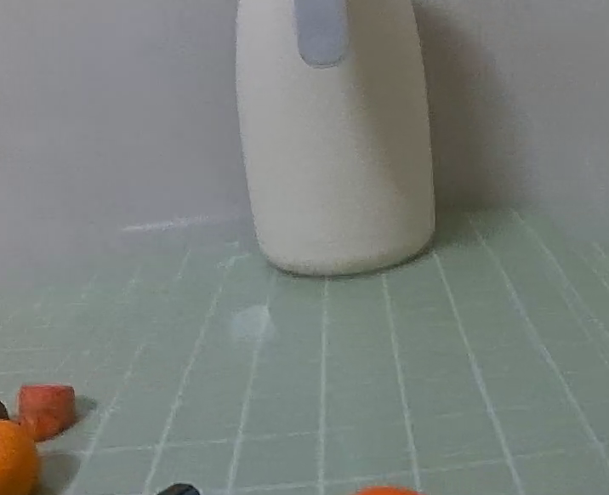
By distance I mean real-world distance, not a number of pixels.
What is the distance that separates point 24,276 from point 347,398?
1.220ft

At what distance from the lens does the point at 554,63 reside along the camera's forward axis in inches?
18.89

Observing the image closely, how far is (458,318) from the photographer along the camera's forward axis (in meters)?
0.34

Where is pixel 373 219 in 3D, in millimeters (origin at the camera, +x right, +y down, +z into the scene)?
(44, -18, 401)

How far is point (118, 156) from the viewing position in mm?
539

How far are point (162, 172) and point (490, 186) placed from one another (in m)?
0.28

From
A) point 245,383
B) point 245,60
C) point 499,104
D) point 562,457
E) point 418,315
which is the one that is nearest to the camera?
point 562,457

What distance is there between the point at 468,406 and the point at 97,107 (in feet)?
1.37

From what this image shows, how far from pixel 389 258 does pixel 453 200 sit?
0.14m

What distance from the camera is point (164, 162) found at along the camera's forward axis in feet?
1.76

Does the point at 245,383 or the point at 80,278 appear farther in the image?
the point at 80,278

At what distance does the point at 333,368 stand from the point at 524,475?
119 millimetres

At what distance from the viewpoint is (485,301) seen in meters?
0.35

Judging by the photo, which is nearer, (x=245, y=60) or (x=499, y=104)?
(x=245, y=60)

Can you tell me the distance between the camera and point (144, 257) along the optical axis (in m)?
0.52

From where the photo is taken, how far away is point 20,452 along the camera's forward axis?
23.5 centimetres

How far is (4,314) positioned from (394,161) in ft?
1.04

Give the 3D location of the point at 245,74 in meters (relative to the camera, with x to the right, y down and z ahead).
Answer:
(-0.041, -0.113, 0.402)

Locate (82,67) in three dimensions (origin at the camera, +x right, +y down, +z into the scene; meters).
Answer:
(-0.197, -0.160, 0.517)

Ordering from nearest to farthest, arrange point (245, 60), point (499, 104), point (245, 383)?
point (245, 383) < point (245, 60) < point (499, 104)

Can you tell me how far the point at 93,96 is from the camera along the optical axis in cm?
52.5

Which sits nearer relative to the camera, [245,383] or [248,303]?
[245,383]

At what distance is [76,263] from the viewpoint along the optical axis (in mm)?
542
